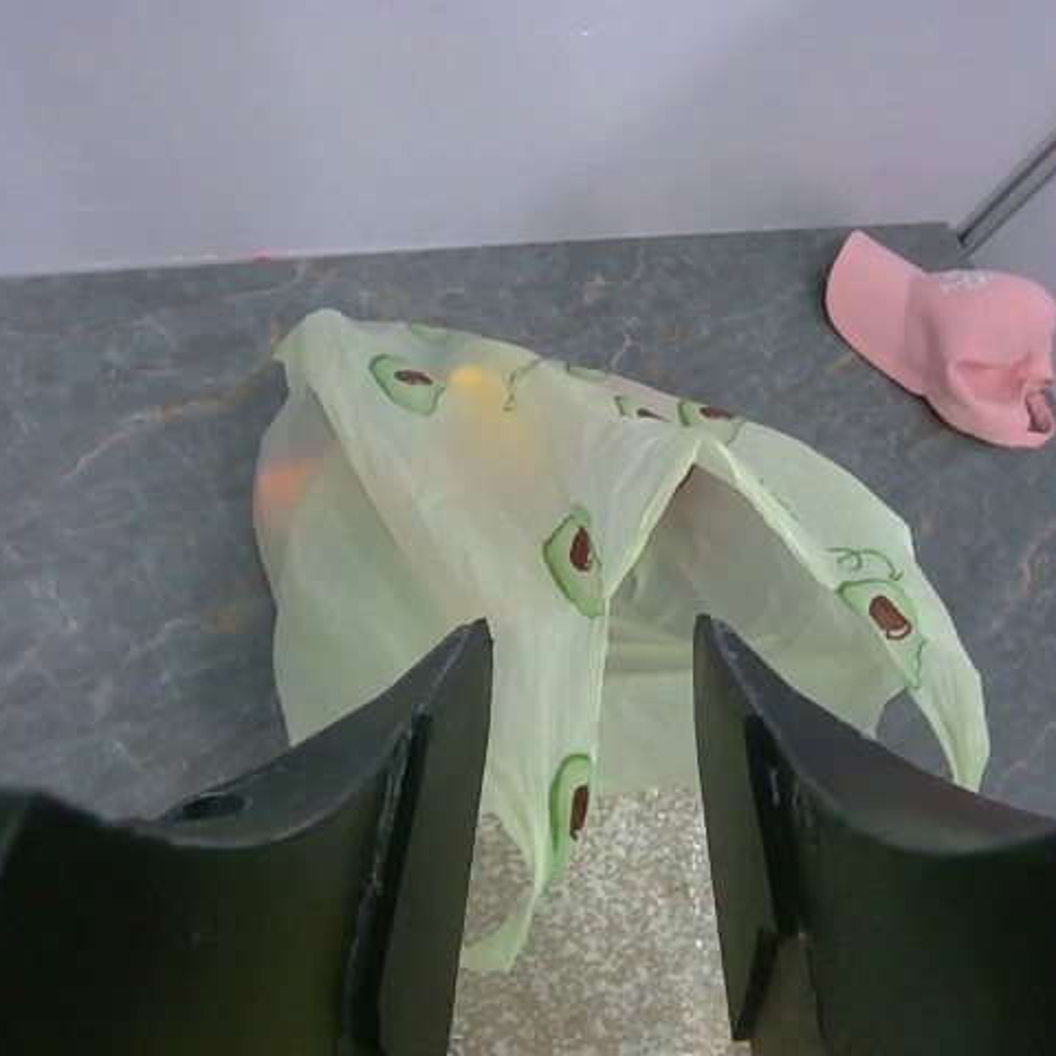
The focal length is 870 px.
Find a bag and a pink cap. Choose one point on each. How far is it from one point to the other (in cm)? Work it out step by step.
Bag: at (452, 478), depth ≈ 43.6 cm
Pink cap: at (962, 339), depth ≈ 77.6 cm
Gap in the image plane ≈ 42.8 cm
Depth gap = 77.6 - 43.6 = 34.0 cm
Total distance = √(gap in the image plane² + depth gap²) = √(42.8² + 34.0²) = 54.7 cm
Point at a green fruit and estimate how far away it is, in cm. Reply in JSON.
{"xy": [570, 555], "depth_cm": 39.6}
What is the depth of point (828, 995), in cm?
6.8
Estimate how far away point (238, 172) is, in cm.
56.6
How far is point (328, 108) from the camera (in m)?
0.549
